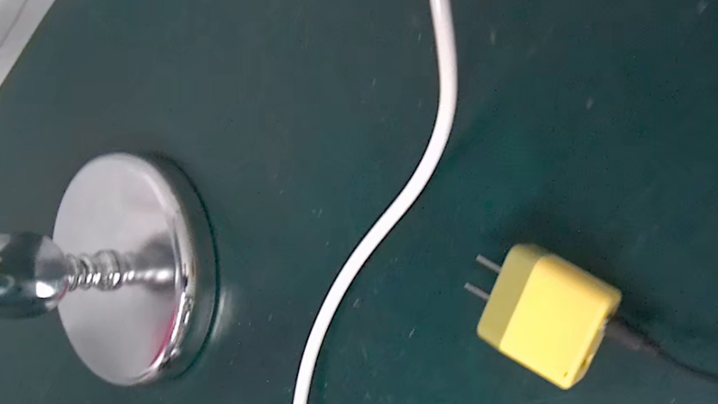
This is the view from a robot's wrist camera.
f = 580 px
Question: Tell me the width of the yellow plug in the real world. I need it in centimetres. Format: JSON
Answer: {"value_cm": 4.7}

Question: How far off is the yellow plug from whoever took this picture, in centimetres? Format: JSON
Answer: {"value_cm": 23.5}

